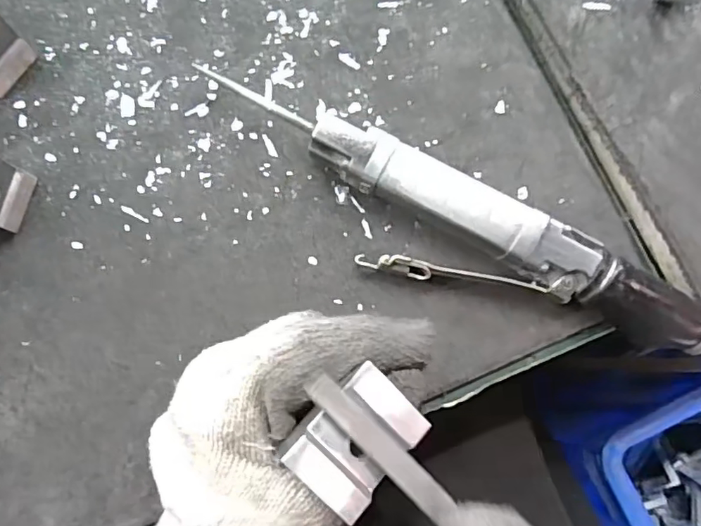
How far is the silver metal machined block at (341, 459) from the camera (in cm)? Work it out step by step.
Endpoints: (403, 393), (310, 491)
True size: about 4.5 cm
Apparent size = sqrt((403 - 310)^2 + (491 - 393)^2) = 135 px
Focal length: about 530 px
Depth = focal length * true size / apparent size = 530 * 4.5 / 135 = 17.7 cm
